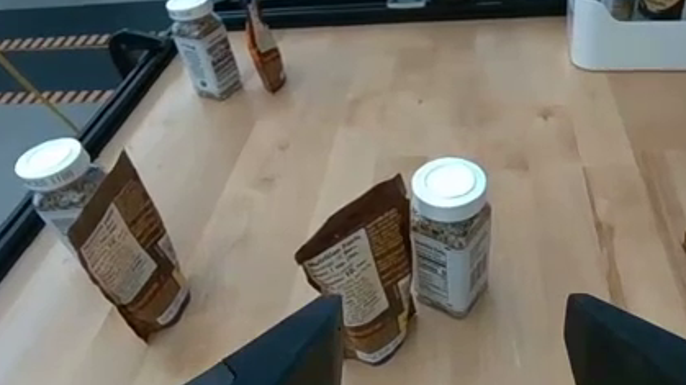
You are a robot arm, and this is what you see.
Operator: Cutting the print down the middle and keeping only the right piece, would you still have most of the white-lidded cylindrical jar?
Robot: Yes.
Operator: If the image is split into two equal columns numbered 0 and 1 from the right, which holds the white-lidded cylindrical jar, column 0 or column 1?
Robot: Column 0.
